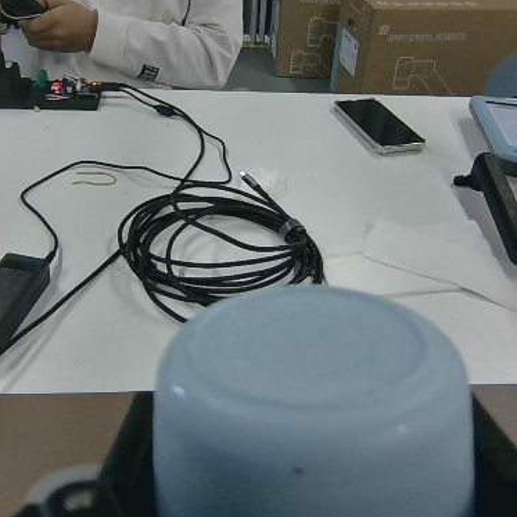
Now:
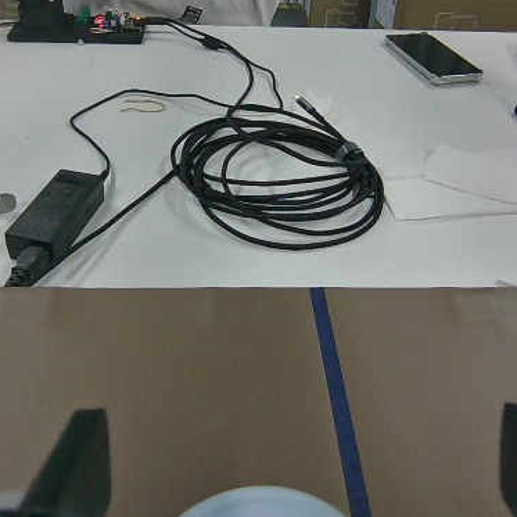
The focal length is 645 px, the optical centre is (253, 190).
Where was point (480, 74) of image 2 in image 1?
[422, 142]
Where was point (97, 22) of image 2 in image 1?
[54, 89]
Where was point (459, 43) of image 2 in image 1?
[405, 110]
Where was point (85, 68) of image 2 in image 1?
[39, 137]
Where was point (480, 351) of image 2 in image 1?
hidden
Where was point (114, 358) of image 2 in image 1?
[43, 470]
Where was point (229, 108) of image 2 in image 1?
[178, 182]
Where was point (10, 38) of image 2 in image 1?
out of view
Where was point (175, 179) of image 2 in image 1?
[121, 259]
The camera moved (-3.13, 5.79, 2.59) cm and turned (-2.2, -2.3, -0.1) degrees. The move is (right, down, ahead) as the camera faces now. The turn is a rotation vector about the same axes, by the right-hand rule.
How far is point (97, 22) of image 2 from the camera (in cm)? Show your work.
Same point in image 1: (54, 89)
Lens distortion: small
Corrected for the turn = (54, 89) rotated by (2.2, 2.3, 0.1) degrees = (81, 64)
Parallax in y = 64 - 22 = 42 px
Pixels from centre = 64 - 190 = -126 px
Depth = (focal length * move down - pixels from centre * move ahead) / parallax = (645 * 5.79 - (-126) * 2.59) / 42 = (3734.55 - (-326.34)) / 42 = 4060.89 / 42 = 96.7 cm
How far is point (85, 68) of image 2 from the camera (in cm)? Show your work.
Same point in image 1: (39, 137)
Lens distortion: small
Corrected for the turn = (39, 137) rotated by (2.2, 2.3, 0.1) degrees = (67, 112)
Parallax in y = 112 - 68 = 44 px
Pixels from centre = 112 - 190 = -78 px
Depth = (focal length * move down - pixels from centre * move ahead) / parallax = (645 * 5.79 - (-78) * 2.59) / 44 = (3734.55 - (-202.02)) / 44 = 3936.57 / 44 = 89.5 cm
